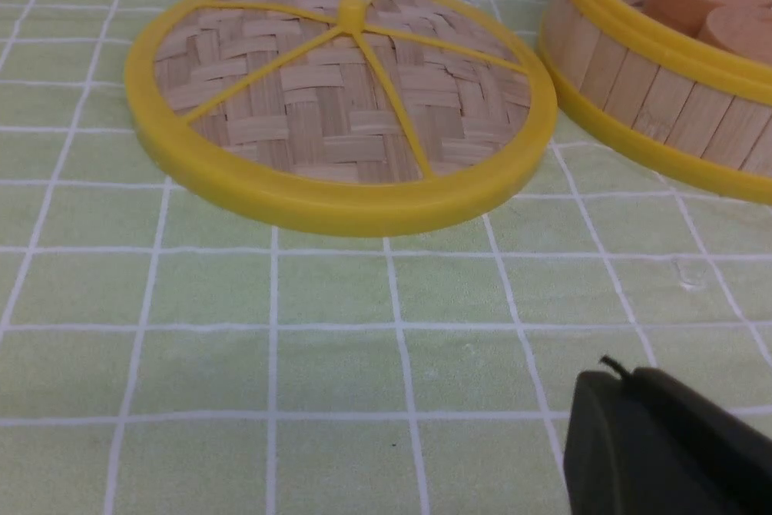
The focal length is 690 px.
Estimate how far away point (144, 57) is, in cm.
34.3
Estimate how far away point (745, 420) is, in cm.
25.3
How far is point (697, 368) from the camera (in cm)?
26.8
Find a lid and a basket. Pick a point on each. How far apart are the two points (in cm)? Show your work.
Lid: pixel (342, 99), depth ~ 32.2 cm
Basket: pixel (692, 115), depth ~ 33.1 cm
Difference across the image ~ 16.6 cm
Depth difference = 33.1 - 32.2 = 0.9 cm
Total distance = sqrt(difference across the image**2 + depth difference**2) = sqrt(16.6**2 + 0.9**2) = 16.6 cm
